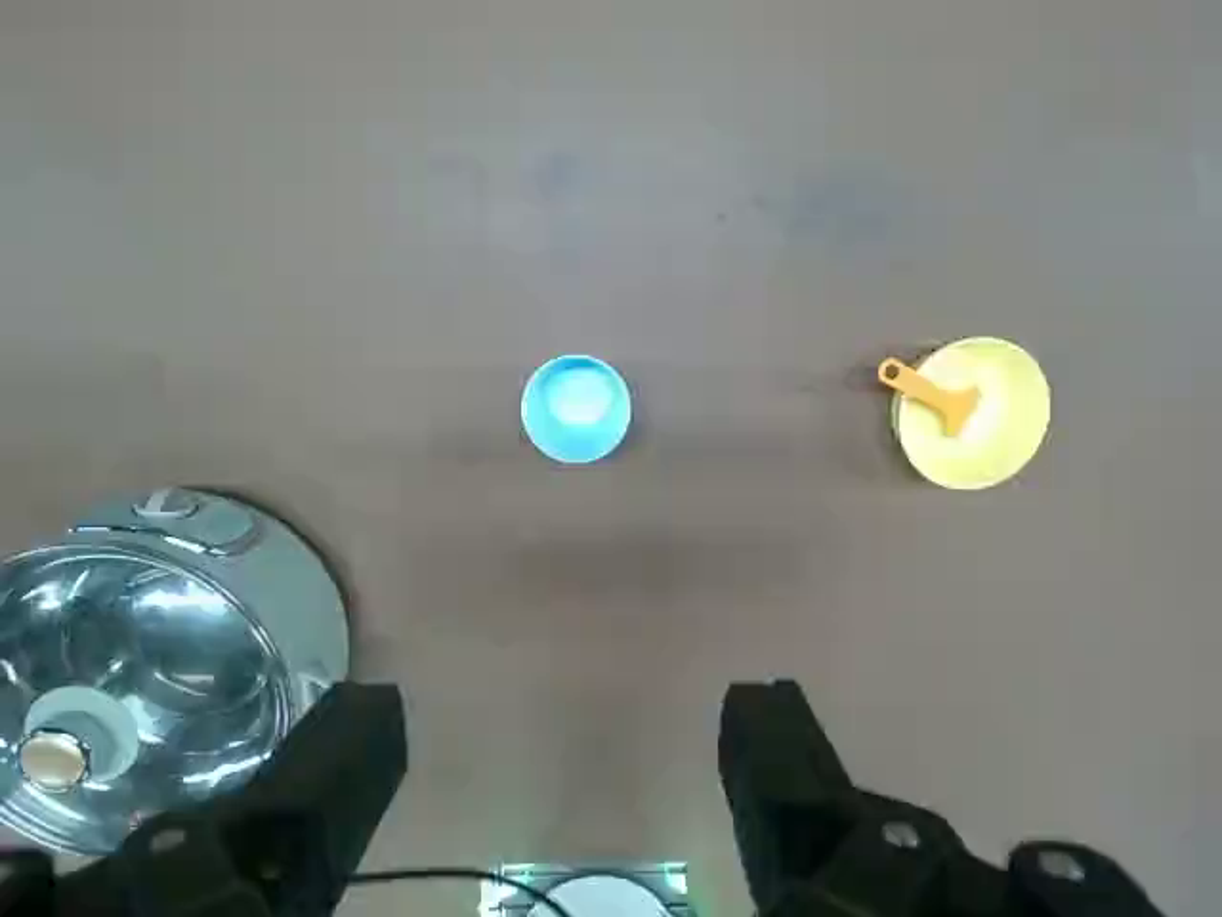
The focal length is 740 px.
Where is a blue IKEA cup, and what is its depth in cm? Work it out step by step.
Pixel: (575, 409)
Endpoints: (520, 409), (632, 409)
Apparent span = 632 - 520 = 112 px
Actual span ≈ 8.1 cm
Depth = focal length · actual span / apparent span = 740 · 8.1 / 112 = 53.5 cm
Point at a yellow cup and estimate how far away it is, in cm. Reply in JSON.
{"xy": [980, 415], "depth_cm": 60.5}
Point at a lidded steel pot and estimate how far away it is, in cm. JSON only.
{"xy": [155, 658], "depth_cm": 58.9}
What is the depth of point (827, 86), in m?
0.552
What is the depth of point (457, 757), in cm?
67.0
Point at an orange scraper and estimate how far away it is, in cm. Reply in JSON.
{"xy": [930, 392], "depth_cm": 57.2}
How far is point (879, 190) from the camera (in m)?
0.569
